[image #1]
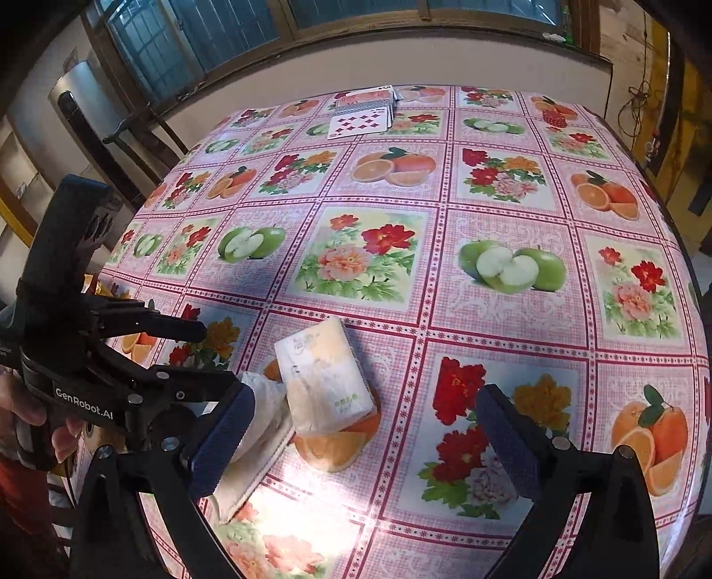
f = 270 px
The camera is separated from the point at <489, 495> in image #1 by 0.115 m.
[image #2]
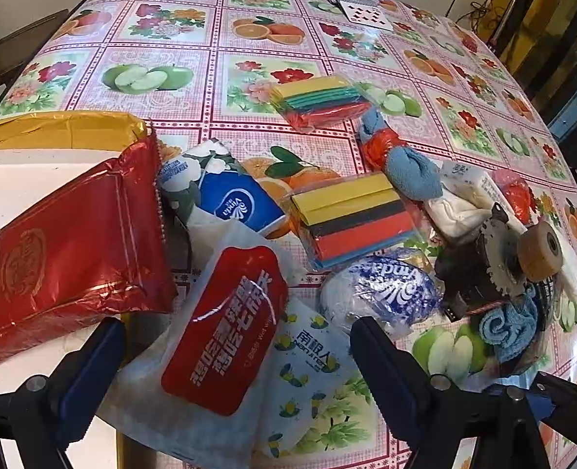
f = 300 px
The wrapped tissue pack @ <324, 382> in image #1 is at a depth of 0.151 m.
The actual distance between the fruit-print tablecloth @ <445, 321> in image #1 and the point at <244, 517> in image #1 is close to 0.195 m.
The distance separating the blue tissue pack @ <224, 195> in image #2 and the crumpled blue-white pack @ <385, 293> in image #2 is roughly 0.107 m.
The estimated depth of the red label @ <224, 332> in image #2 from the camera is 0.111 m.
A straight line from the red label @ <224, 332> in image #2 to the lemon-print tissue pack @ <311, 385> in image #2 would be 0.055 m long.
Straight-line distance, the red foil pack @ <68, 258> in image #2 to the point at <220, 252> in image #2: 0.065 m.
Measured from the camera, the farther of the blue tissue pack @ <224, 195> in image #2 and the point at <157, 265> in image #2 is the blue tissue pack @ <224, 195> in image #2.
